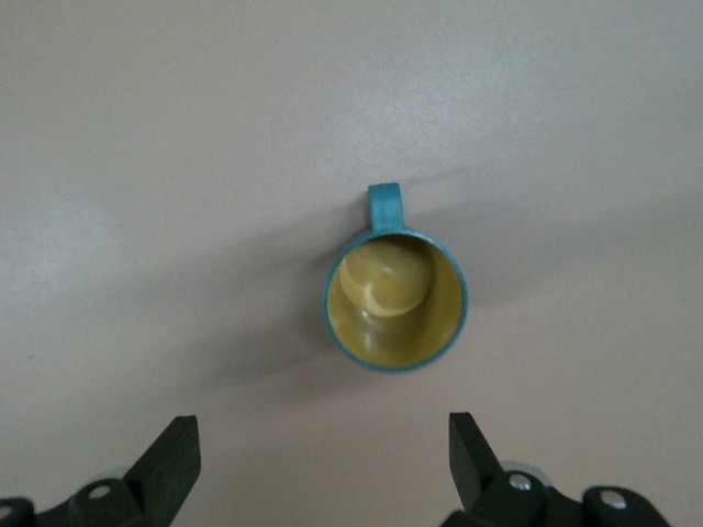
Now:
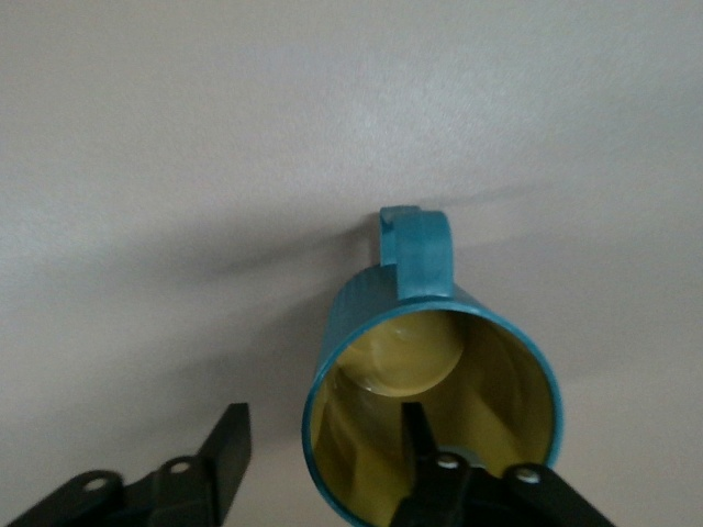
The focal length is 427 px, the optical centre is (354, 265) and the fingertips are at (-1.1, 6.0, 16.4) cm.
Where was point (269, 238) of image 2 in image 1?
[297, 211]
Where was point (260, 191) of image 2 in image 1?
[290, 181]
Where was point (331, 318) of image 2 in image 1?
[339, 257]
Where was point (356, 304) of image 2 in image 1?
[351, 242]
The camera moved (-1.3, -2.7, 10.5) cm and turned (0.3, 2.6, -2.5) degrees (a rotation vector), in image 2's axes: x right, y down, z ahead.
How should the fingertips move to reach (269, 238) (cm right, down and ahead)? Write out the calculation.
In image 1: (297, 211)
Lens distortion: small
With the camera's turn undone = (297, 211) rotated by (-0.3, -2.6, 2.5) degrees = (280, 210)
Shift in y = 210 - 238 = -28 px
Pixels from centre = 210 - 265 = -55 px
Depth = (focal length · move down - pixels from centre · move ahead) / shift = (427 · (-2.7) - (-55) · 10.5) / (-28) = (-1152.9 - (-577.5)) / (-28) = -575.4 / (-28) = 20.6 cm
Right of the camera = (x - centre x) · depth / focal length = (269 - 354) · 20.6 / 427 = -4.1 cm
Down from the camera = (y - centre y) · depth / focal length = (238 - 265) · 20.6 / 427 = -1.3 cm
From the fingertips = (right, down, depth) - fingertips = (-4.1, -1.3, 20.6) - (-1.1, 6.0, 16.4) = (-3.0, -7.3, 4.2) cm
Between the fingers? no
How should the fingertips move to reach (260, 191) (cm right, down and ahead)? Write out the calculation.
In image 1: (290, 181)
Lens distortion: small
With the camera's turn undone = (290, 181) rotated by (-0.3, -2.6, 2.5) degrees = (274, 180)
Shift in x = 274 - 260 = 14 px
Pixels from centre = 274 - 354 = -80 px
Depth = (focal length · move right - pixels from centre · move ahead) / shift = (427 · (-1.3) - (-80) · 10.5) / 14 = (-555.1 - (-840)) / 14 = 284.9 / 14 = 20.3 cm
Right of the camera = (x - centre x) · depth / focal length = (260 - 354) · 20.3 / 427 = -4.5 cm
Down from the camera = (y - centre y) · depth / focal length = (191 - 265) · 20.3 / 427 = -3.5 cm
From the fingertips = (right, down, depth) - fingertips = (-4.5, -3.5, 20.3) - (-1.1, 6.0, 16.4) = (-3.4, -9.5, 3.9) cm
Between the fingers? no
